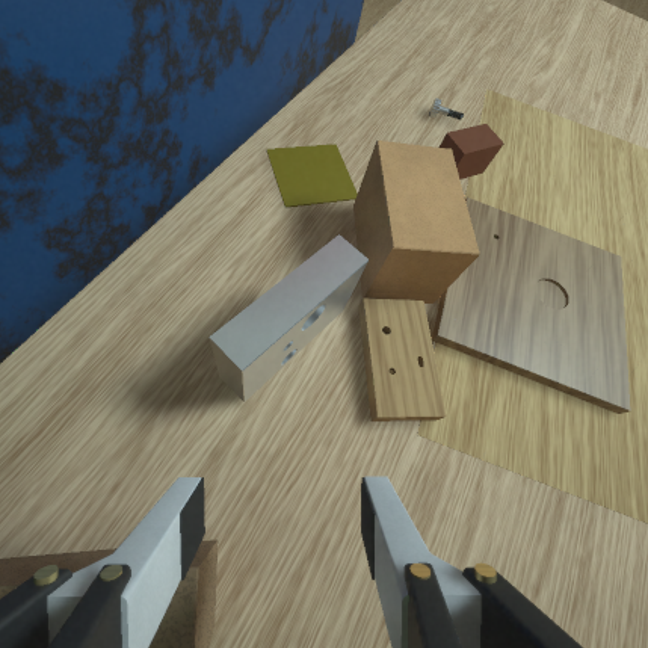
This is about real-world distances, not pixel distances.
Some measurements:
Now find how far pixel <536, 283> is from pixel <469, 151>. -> 0.147m
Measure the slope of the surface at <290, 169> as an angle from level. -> 0 deg
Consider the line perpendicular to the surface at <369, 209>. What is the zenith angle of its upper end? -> 90 deg
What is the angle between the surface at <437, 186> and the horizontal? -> 0 deg
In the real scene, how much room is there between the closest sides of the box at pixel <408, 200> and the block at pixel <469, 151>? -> 0.061m
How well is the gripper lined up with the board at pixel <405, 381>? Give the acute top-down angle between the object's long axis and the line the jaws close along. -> 88 deg
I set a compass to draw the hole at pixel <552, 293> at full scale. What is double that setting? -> 0.033m
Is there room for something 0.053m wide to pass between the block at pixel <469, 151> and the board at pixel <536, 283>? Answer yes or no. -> No
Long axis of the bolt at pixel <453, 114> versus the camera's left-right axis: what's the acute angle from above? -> 14 deg
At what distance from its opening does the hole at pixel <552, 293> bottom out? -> 0.004m
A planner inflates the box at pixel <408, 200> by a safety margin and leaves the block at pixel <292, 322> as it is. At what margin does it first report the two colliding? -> 0.021m
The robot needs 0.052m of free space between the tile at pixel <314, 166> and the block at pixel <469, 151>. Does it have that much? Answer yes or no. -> Yes
